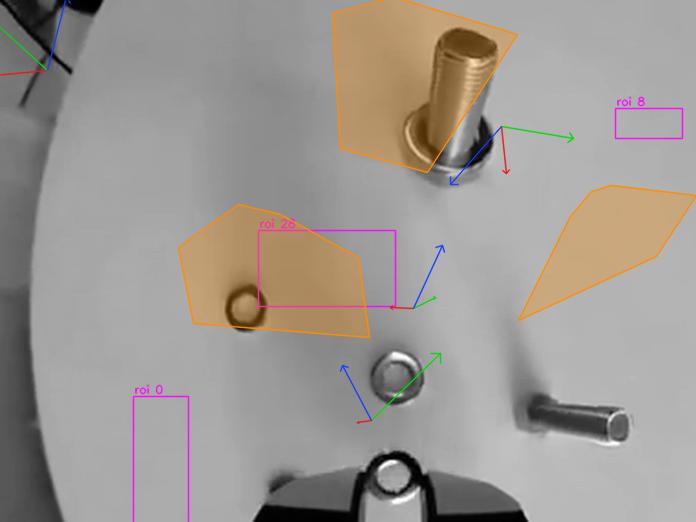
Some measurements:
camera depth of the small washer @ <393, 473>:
4.6 in
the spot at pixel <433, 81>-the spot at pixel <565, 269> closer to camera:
the spot at pixel <433, 81>
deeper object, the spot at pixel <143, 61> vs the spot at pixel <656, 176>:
the spot at pixel <143, 61>
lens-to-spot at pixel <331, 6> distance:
8.1 in
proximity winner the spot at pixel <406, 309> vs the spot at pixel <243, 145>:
the spot at pixel <406, 309>
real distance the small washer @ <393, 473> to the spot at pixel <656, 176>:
7.4 in
